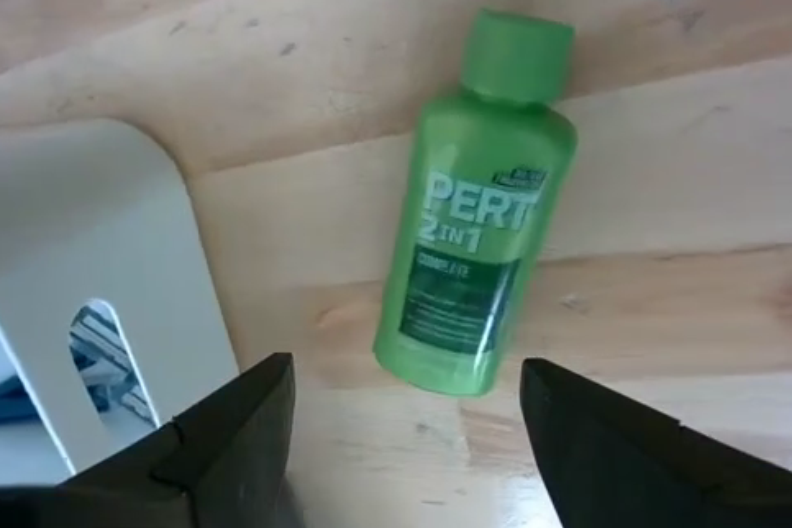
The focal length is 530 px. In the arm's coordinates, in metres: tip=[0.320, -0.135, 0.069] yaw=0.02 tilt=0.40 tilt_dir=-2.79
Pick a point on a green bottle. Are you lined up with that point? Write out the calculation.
Green bottle: at (476, 205)
Spot straight below the gripper: (447, 305)
Offset right in the picture ≈ 0.005 m
Offset up in the picture ≈ 0.027 m
Picture right, in the arm's axes = (cos(yaw), sin(yaw)) = (cos(0.02), sin(0.02)) = (1.000, 0.020)
Picture up, in the arm's axes = (-sin(yaw), cos(yaw)) = (-0.020, 1.000)
Move = offset right × picture right + offset up × picture up = 0.005 × (1.000, 0.020) + 0.027 × (-0.020, 1.000) = (0.004, 0.027) m
New position = tip + move = (0.320, -0.135) + (0.004, 0.027) = (0.324, -0.108) m
Distance to move = √(0.004² + 0.027²) = 0.027 m
Lined up (within 0.02 m)? 0.027 ≥ 0.02, so no
